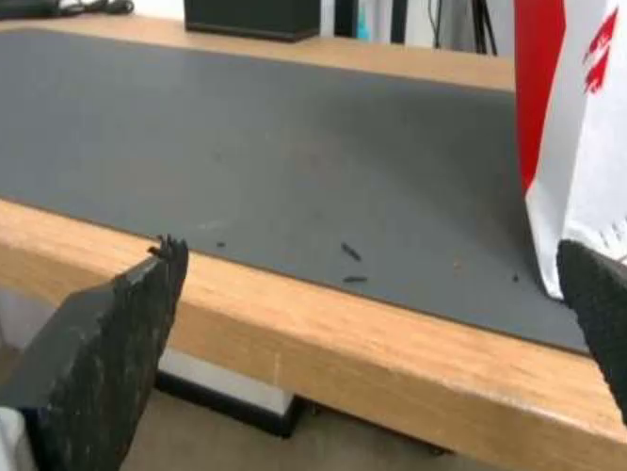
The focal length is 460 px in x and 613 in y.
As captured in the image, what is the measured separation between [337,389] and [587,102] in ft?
0.48

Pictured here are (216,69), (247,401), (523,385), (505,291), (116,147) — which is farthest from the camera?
(247,401)

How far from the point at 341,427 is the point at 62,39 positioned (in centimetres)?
91.4

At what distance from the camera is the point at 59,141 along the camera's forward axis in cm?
37.2

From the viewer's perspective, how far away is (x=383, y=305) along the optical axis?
0.726 ft

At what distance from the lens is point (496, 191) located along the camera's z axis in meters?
0.31

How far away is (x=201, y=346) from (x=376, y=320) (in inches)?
3.56

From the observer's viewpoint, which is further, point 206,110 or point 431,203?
point 206,110

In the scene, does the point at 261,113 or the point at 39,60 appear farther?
the point at 39,60

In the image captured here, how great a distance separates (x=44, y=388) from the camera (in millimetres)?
83

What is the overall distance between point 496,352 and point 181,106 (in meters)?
0.35

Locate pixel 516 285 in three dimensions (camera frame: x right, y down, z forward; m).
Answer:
(0.104, 0.019, 0.229)

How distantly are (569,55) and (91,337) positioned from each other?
200 millimetres

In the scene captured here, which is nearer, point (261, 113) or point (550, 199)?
point (550, 199)

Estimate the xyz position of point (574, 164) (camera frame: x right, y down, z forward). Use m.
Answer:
(0.117, -0.024, 0.198)

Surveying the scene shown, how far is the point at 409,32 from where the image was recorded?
1.85 meters

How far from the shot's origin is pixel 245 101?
0.47 meters

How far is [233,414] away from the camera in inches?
48.92

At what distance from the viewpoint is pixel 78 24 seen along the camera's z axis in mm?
846

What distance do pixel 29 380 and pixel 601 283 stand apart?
0.12 meters

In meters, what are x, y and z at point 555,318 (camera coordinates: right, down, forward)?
(0.115, 0.030, 0.209)

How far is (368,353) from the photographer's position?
201 mm

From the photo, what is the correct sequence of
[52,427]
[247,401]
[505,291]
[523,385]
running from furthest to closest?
1. [247,401]
2. [505,291]
3. [523,385]
4. [52,427]
